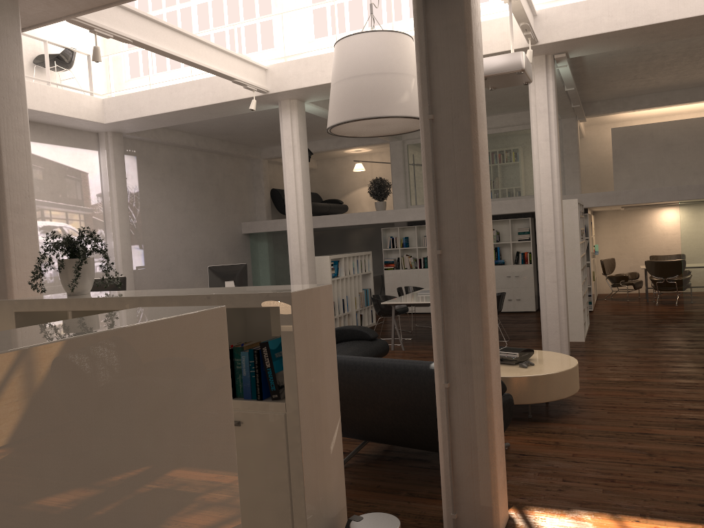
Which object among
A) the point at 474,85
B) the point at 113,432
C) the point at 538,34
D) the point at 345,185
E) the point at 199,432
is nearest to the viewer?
the point at 113,432

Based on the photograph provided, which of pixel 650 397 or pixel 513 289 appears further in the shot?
pixel 513 289

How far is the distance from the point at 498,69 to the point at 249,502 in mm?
5513

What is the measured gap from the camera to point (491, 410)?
4.27 metres

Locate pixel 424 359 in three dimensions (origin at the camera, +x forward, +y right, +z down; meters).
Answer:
(10.86, 1.29, 1.70)

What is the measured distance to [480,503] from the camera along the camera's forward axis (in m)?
4.32

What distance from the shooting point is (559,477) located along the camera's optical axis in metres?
5.34

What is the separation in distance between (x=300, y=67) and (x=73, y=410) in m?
9.72

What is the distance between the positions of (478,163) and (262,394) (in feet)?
6.92

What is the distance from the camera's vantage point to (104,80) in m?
14.1

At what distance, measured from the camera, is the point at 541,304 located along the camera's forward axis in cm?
1022

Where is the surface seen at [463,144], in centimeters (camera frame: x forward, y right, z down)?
(421, 77, -83)

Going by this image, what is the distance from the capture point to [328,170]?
22997mm

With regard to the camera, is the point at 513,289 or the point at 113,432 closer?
the point at 113,432

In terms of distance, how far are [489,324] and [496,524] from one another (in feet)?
4.63

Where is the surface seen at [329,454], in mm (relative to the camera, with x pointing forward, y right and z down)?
(3819, -140, 1195)

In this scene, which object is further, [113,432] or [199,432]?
[199,432]

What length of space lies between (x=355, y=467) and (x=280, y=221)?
1312 cm

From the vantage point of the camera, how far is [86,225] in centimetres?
1346

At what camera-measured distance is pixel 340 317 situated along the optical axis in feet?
43.2

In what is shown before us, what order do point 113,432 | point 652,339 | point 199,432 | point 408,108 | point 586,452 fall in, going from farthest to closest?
1. point 652,339
2. point 408,108
3. point 586,452
4. point 199,432
5. point 113,432

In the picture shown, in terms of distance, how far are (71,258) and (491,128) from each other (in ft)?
46.1

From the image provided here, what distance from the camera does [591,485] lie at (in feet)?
16.8
